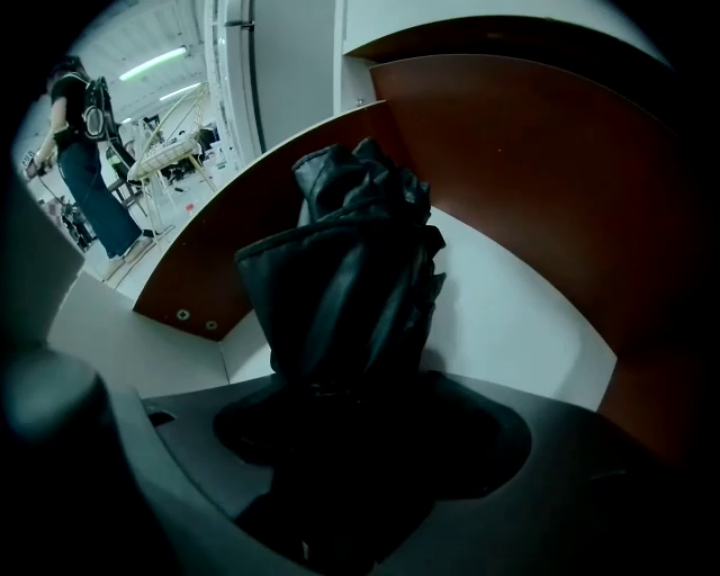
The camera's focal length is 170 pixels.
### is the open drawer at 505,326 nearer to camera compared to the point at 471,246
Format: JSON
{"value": true}

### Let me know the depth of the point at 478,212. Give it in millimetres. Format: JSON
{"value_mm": 125}

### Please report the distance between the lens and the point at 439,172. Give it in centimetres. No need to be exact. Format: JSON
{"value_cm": 13}

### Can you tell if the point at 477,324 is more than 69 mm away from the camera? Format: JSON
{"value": true}

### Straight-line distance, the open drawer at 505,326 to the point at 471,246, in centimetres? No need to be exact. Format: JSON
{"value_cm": 8}

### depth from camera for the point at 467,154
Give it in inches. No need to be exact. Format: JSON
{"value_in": 4}

